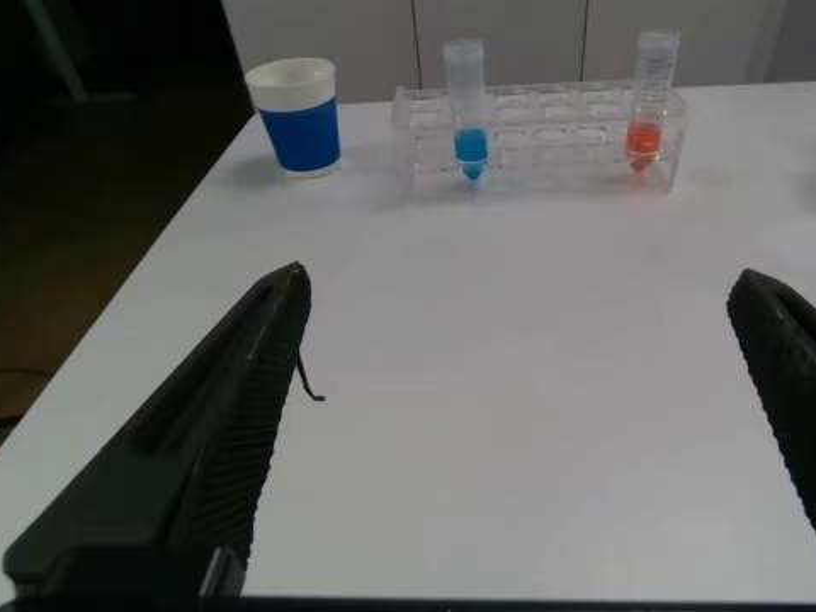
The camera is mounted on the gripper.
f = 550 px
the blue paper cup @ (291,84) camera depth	45.5 cm
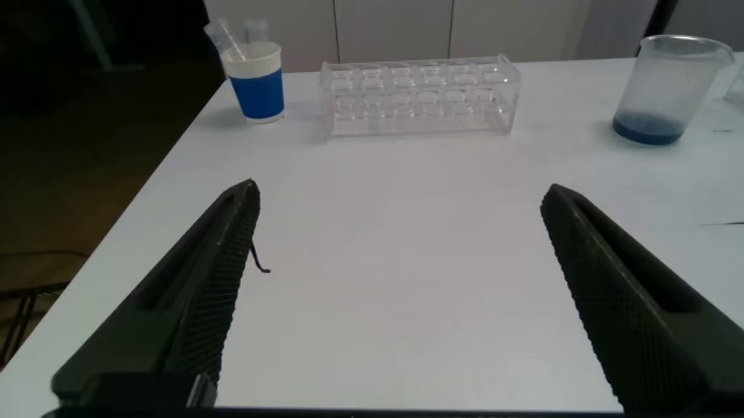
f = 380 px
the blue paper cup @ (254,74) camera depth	47.6 cm
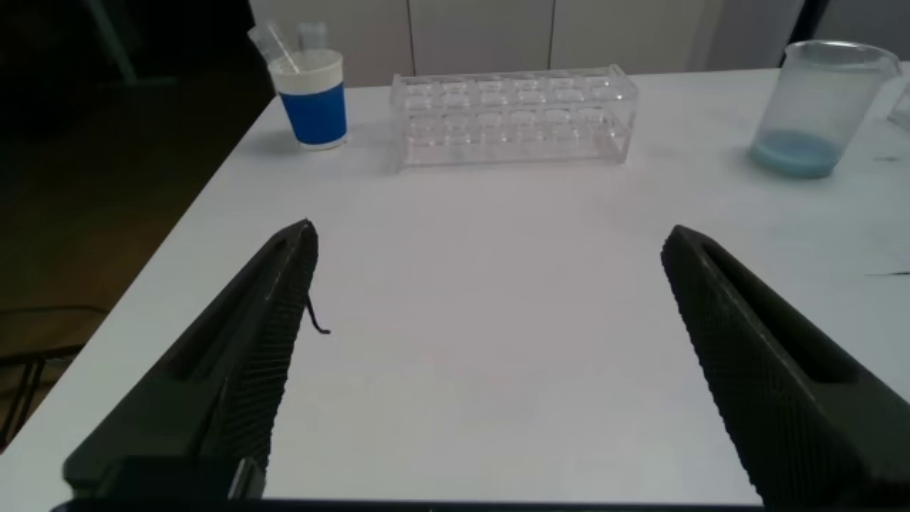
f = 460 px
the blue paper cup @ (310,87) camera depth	47.1 cm
